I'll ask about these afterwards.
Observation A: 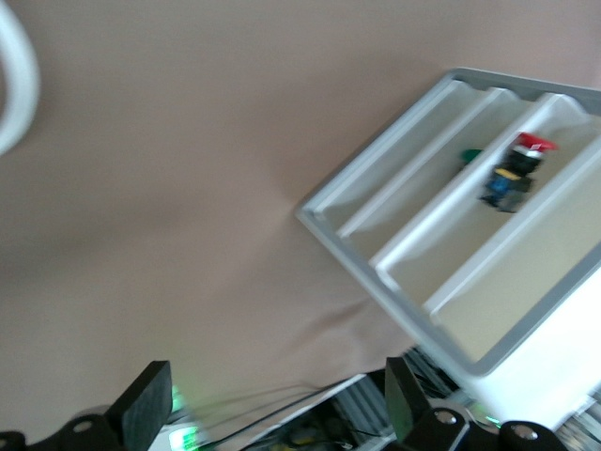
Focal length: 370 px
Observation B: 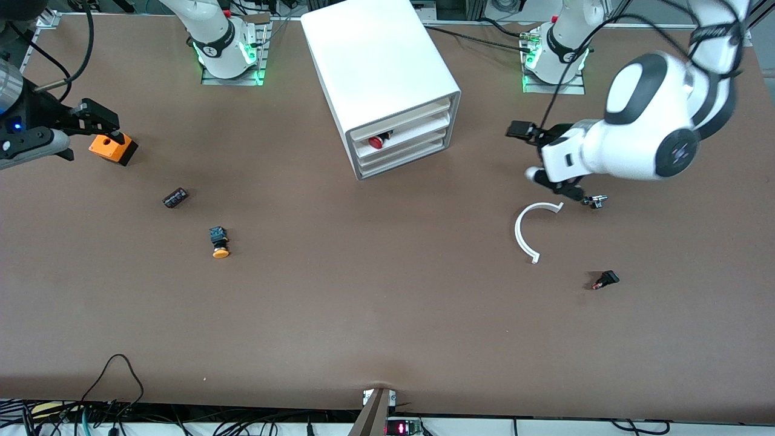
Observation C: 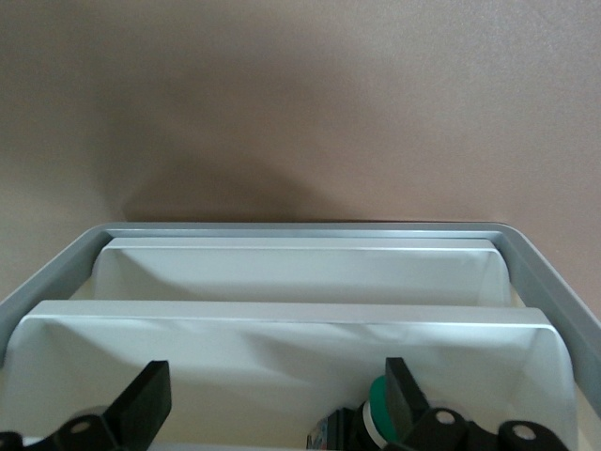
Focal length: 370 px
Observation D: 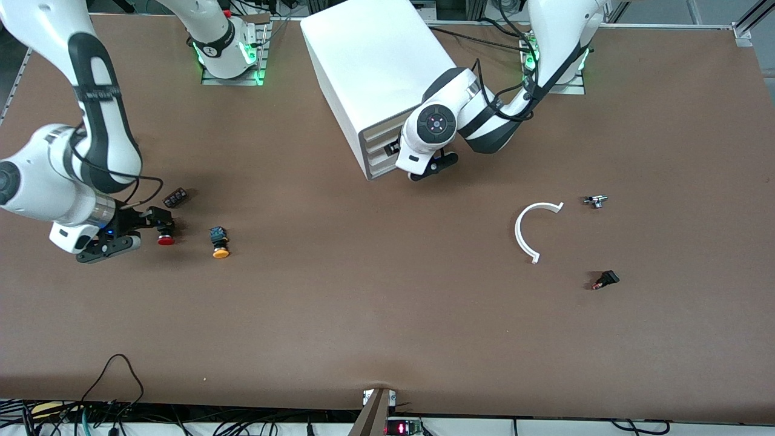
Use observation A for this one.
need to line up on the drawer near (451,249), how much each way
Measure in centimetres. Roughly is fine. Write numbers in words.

right: sixteen centimetres and up: three centimetres

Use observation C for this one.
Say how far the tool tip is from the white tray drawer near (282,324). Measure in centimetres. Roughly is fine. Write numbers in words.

two centimetres

